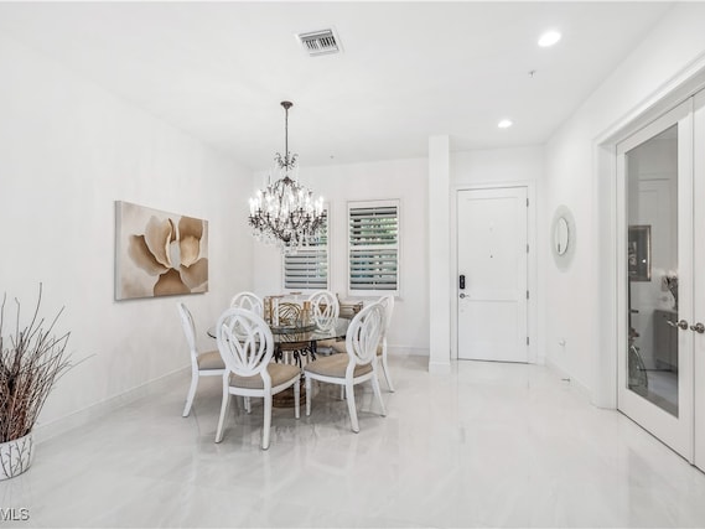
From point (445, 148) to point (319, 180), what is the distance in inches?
81.9

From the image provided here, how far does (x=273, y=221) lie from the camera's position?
11.6 ft

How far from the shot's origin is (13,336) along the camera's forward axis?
249cm

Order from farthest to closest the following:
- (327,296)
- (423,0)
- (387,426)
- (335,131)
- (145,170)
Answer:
1. (327,296)
2. (335,131)
3. (145,170)
4. (387,426)
5. (423,0)

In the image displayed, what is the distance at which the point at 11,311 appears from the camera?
2.48m

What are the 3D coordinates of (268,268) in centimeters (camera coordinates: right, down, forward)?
(-134, 6, 593)

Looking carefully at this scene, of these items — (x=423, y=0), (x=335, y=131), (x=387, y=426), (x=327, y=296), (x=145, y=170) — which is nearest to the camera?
(x=423, y=0)

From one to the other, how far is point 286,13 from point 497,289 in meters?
4.06

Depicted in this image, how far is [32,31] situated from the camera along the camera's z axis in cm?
244

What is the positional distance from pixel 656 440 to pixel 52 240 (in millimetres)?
4613

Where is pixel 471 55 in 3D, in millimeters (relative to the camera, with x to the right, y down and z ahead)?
(870, -1539, 2815)

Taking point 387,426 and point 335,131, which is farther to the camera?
point 335,131

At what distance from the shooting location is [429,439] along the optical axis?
276 cm

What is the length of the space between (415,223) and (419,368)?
2.01 metres

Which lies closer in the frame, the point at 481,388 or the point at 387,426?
the point at 387,426

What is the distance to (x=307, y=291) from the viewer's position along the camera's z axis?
5.81 meters

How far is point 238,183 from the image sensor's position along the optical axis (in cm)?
551

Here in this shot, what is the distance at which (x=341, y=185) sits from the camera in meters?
5.73

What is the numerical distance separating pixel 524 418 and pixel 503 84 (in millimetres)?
2811

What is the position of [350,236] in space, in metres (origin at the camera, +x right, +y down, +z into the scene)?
(-0.04, -0.43, 5.65)

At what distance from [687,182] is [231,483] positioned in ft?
10.9

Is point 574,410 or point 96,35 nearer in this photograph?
point 96,35

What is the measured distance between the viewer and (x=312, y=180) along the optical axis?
5.86 m
